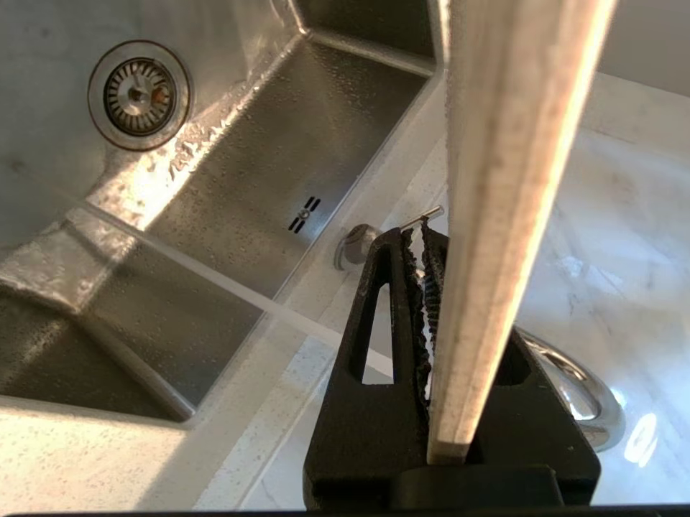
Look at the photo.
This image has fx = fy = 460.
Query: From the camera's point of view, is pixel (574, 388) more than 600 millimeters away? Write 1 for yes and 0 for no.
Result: 0
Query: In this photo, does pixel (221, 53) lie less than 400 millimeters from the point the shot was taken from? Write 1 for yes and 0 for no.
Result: 0
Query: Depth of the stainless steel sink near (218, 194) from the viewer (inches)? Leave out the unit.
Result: 23.0
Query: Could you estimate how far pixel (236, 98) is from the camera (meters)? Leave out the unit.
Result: 0.611
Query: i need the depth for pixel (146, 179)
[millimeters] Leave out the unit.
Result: 561
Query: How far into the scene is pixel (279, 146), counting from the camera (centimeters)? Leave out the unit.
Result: 59.1
